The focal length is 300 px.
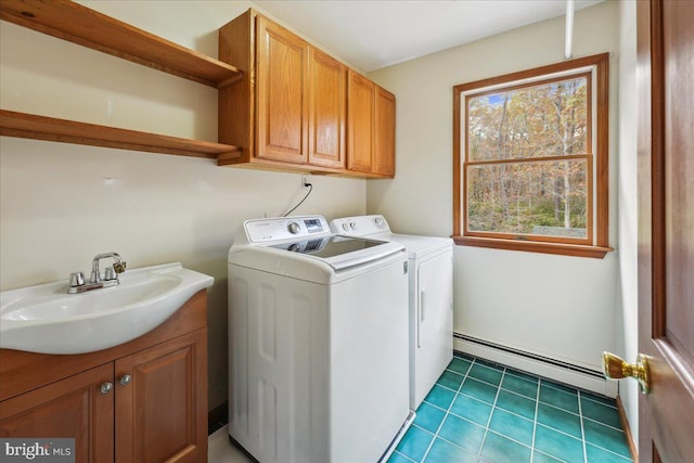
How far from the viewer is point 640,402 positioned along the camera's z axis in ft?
2.27

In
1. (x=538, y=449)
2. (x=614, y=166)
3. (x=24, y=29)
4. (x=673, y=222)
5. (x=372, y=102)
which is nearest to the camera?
(x=673, y=222)

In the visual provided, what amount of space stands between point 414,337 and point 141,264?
155 cm

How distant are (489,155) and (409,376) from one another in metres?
1.79

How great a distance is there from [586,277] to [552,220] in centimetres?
44

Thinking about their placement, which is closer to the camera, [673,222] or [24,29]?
[673,222]

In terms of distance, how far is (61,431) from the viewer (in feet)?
3.25

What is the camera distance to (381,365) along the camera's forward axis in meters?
1.51

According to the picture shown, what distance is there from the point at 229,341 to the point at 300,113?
1395 mm

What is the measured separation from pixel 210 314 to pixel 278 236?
2.02 feet

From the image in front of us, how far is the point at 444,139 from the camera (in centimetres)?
255

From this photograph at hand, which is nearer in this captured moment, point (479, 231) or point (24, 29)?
point (24, 29)

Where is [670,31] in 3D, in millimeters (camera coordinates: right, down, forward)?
(555, -342, 508)

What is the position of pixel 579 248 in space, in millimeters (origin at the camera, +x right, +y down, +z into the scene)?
(1593, 119, 2029)

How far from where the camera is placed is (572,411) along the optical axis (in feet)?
6.17

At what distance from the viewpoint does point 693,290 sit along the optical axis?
44 cm

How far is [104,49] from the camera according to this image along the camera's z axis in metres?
1.33

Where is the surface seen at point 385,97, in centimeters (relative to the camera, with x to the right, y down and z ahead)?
(35, -121, 266)

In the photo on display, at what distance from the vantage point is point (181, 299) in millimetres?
1181

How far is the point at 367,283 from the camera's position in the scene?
1396 millimetres

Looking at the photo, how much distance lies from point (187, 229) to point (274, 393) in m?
0.99

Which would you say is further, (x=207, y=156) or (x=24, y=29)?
(x=207, y=156)

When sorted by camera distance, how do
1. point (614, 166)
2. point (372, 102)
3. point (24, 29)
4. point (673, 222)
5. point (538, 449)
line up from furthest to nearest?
point (372, 102) > point (614, 166) > point (538, 449) > point (24, 29) > point (673, 222)
